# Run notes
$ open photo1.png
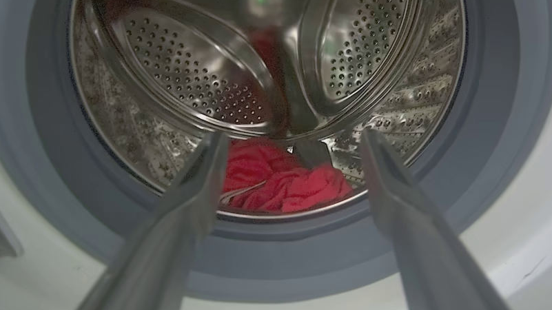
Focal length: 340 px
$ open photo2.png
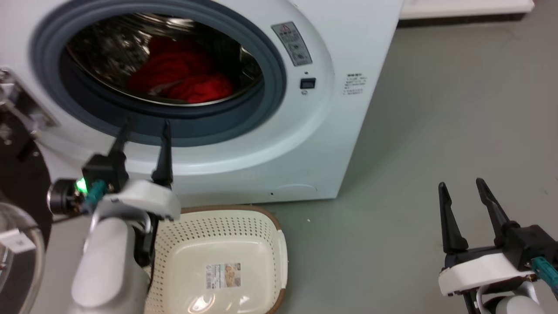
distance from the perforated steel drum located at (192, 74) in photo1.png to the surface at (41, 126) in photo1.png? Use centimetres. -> Around 42.4 cm
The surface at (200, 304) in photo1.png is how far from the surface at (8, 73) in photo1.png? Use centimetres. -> Around 21.9 cm
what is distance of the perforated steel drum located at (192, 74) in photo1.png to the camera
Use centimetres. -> Around 60.7 cm
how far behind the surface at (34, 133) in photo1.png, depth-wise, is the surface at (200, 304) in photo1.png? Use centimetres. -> Around 9.9 cm
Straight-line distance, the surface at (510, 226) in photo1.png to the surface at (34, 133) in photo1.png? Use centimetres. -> Around 33.9 cm
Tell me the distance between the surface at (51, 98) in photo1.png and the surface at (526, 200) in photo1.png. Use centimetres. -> Around 33.7 cm
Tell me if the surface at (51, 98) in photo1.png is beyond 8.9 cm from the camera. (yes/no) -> Yes
